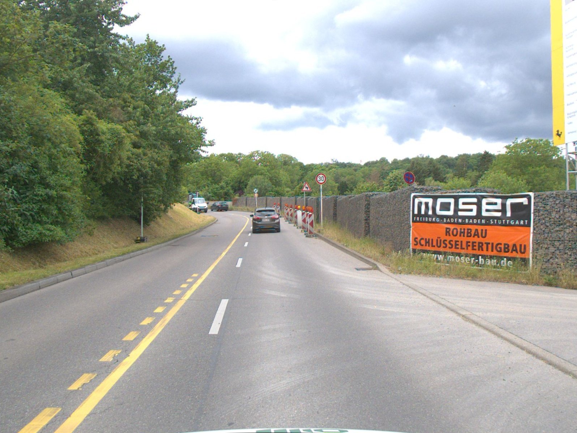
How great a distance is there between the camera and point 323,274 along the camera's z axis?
46.3 ft

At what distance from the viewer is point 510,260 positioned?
13.4 metres

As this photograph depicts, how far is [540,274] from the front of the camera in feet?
41.4

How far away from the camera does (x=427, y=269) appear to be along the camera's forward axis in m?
14.2

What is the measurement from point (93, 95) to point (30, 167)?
11292mm

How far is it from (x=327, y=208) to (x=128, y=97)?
14060mm

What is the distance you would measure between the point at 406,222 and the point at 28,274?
9869 millimetres

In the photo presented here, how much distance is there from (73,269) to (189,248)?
1054 centimetres

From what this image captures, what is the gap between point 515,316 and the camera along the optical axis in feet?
28.0

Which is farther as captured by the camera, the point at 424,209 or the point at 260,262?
the point at 260,262

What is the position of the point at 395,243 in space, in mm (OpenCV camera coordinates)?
(3296, 795, 18026)

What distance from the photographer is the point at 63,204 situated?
16516mm

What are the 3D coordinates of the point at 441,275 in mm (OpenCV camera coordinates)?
(3556, 1301, 13656)

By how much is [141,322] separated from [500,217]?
9209 millimetres

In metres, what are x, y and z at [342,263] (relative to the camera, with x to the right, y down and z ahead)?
(1.55, 1.28, 16.81)

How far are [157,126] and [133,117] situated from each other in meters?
1.26

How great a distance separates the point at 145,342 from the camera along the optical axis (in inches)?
270

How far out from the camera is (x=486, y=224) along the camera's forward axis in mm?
14138

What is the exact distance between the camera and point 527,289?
1154 centimetres

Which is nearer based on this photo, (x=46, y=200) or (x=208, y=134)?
(x=46, y=200)

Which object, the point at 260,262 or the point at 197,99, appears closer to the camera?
the point at 260,262

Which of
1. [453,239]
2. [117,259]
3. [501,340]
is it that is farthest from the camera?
[117,259]

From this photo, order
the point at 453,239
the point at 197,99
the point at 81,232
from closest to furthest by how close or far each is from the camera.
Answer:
the point at 453,239
the point at 81,232
the point at 197,99
